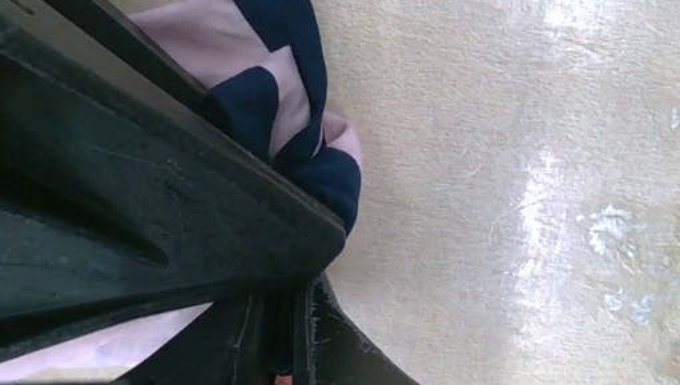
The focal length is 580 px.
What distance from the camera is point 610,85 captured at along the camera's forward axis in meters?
0.139

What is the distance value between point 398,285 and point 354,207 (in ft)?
0.111

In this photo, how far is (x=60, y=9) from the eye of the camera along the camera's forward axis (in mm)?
112

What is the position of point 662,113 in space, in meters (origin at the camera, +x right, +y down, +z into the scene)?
(0.078, -0.019, 0.141)

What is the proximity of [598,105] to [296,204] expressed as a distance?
81 mm

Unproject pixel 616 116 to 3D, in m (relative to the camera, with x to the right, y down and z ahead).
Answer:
(0.067, -0.018, 0.141)

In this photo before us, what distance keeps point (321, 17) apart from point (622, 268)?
0.101 metres

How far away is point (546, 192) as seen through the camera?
0.148m

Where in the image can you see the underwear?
(297,113)

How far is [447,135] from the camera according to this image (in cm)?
14.4

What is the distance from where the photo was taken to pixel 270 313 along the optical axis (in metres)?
0.105

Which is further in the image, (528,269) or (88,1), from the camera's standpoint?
(528,269)

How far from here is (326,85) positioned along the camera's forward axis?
14.2 cm

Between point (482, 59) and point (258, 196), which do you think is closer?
point (258, 196)

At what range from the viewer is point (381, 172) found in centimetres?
14.8

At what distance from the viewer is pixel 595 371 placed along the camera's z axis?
0.536ft

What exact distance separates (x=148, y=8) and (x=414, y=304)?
0.340 ft

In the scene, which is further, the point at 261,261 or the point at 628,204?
the point at 628,204
